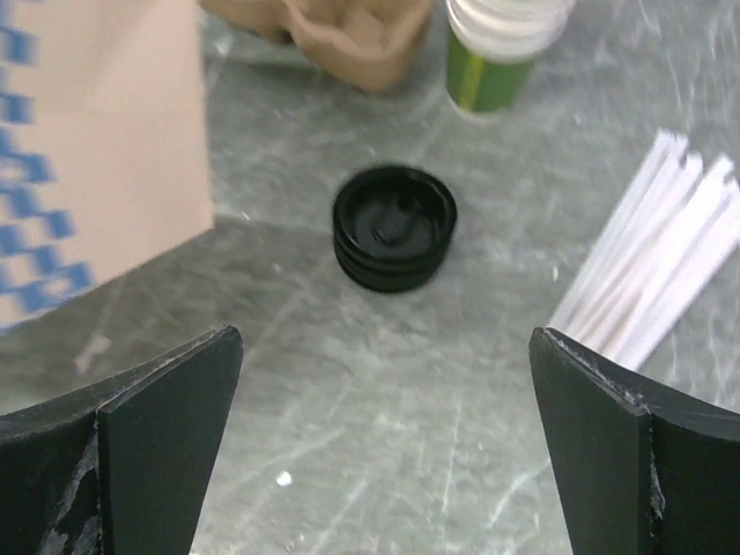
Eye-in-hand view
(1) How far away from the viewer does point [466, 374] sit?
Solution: 15.1 inches
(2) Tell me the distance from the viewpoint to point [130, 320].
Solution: 15.9 inches
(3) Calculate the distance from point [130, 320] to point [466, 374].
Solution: 10.4 inches
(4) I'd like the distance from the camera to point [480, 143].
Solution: 17.4 inches
